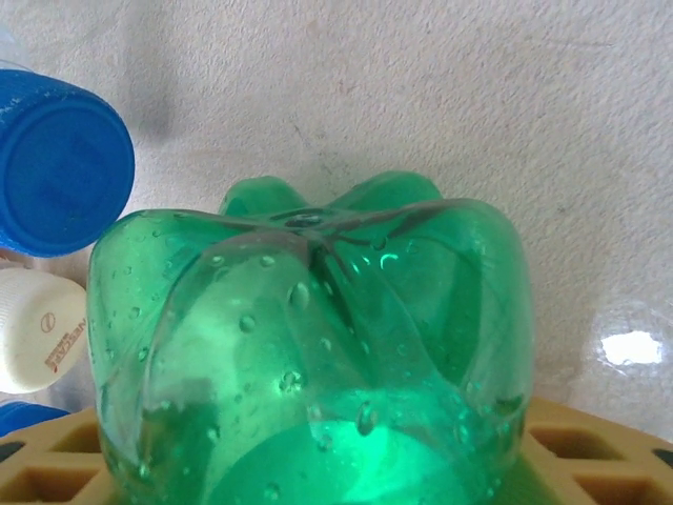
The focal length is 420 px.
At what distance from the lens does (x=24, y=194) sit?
67 millimetres

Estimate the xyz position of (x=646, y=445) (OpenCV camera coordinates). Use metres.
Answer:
(0.048, 0.030, 0.063)

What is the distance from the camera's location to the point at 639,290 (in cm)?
7.7

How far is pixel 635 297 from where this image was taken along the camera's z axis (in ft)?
0.255

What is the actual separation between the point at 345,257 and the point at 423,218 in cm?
1.6

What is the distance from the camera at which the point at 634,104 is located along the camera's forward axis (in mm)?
68

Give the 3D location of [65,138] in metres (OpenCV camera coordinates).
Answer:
(-0.046, -0.019, 0.071)

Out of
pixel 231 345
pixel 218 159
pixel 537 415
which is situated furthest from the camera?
pixel 218 159

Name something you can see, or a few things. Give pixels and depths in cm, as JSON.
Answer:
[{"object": "blue cap", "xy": [58, 162], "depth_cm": 7.0}, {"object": "green bottle", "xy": [306, 337], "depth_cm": 5.3}, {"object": "white cap", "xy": [37, 327], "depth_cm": 10.5}]

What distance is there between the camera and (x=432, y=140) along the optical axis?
0.080m

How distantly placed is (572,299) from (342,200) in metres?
0.050

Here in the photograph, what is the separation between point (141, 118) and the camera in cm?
9.9

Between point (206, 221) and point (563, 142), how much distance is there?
0.209ft

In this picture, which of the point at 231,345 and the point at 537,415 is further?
the point at 537,415

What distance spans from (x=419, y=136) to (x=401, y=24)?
20mm

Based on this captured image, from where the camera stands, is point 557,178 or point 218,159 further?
point 218,159

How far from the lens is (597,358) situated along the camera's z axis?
84 millimetres

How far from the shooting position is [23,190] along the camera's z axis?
2.63 inches
